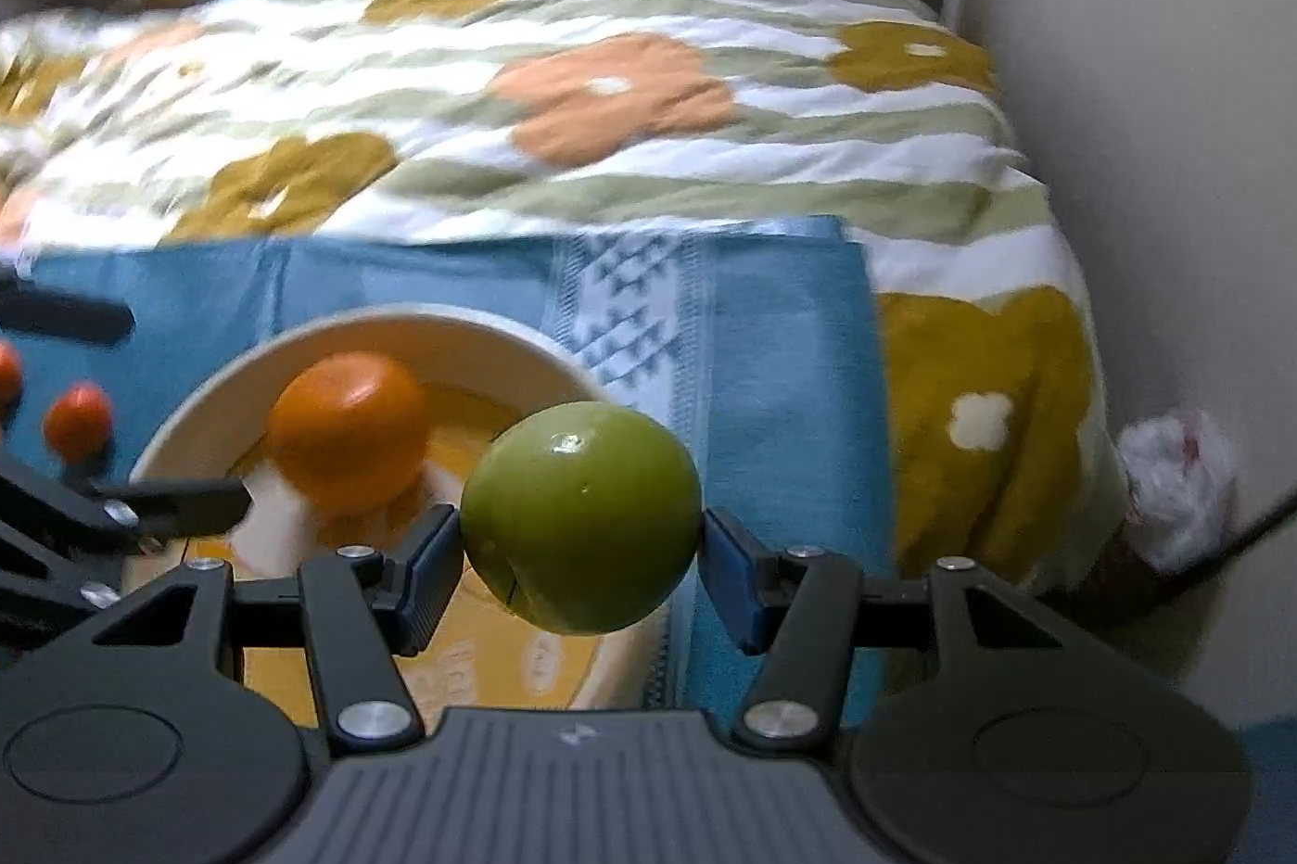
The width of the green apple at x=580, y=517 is 47 millimeters.
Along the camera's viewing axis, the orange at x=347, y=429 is 214 millimeters out.
